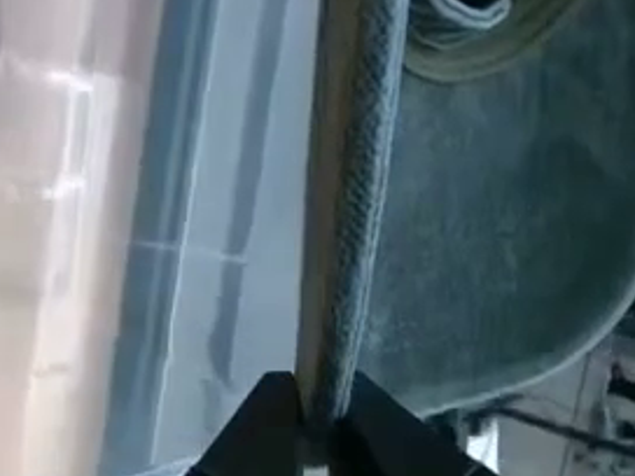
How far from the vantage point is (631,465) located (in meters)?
2.791

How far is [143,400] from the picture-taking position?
0.427 meters

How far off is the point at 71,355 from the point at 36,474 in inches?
2.55

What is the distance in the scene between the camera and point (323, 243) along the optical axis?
91mm

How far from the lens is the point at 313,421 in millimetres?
90

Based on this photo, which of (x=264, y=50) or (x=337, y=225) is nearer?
(x=337, y=225)

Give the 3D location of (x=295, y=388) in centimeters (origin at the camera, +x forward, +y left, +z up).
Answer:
(9.6, 0.3, -1.9)

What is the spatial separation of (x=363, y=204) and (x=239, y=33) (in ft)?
1.183

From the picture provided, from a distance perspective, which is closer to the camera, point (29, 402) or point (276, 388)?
point (276, 388)

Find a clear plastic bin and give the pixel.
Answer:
[24,194]

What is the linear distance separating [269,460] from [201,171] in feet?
1.198

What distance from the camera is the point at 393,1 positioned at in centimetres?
8.5

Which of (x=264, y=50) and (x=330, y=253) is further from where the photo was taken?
(x=264, y=50)

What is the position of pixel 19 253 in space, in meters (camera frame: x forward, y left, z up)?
(0.342, 0.139, -0.007)

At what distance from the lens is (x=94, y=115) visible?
36.4cm

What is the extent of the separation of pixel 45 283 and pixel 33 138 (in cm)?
7.0

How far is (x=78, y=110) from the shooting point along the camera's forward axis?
356 millimetres

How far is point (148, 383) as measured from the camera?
428 millimetres
